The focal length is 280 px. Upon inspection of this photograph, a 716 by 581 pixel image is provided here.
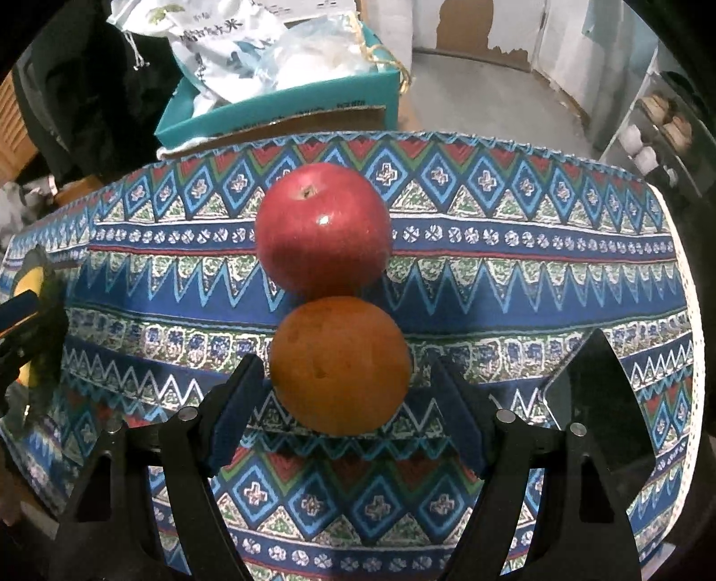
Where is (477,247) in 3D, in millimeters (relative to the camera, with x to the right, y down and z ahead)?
(84, -27, 161)

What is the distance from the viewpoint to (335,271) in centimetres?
11.6

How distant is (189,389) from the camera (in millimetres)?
143

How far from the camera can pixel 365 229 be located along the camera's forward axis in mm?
112

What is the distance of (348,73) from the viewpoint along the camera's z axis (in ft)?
0.934

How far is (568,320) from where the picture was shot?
142 mm

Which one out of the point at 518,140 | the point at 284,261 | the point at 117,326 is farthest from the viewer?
the point at 518,140

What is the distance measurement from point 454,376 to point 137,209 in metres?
0.257

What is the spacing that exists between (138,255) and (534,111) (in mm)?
1318

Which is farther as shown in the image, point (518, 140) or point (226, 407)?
point (518, 140)

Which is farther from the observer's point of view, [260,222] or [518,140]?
[518,140]

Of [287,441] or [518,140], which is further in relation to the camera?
[518,140]

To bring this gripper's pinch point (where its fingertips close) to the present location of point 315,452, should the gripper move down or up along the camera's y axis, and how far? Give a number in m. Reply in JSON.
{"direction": "down", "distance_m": 0.053}

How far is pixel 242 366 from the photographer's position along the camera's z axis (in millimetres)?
101

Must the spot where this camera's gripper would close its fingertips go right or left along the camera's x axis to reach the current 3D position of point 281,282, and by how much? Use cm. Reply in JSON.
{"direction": "left", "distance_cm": 3.2}

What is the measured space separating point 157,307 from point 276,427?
0.378ft

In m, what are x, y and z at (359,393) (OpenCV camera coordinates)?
(0.005, 0.039, 0.097)

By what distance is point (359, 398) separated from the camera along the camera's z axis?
0.097m

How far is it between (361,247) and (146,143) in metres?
0.720

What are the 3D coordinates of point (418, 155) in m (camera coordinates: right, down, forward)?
(0.049, -0.092, 0.169)

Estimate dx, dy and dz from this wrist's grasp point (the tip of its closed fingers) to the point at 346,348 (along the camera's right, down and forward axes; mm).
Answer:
(-1, -15, -31)

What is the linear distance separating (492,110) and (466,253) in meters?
0.996

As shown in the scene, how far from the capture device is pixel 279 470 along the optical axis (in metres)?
0.128

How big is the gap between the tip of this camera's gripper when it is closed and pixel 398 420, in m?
0.045

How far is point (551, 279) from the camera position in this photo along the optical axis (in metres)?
0.151

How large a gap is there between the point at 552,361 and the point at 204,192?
274mm

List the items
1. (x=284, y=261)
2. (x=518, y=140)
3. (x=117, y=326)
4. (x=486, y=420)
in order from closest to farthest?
(x=486, y=420) < (x=284, y=261) < (x=117, y=326) < (x=518, y=140)
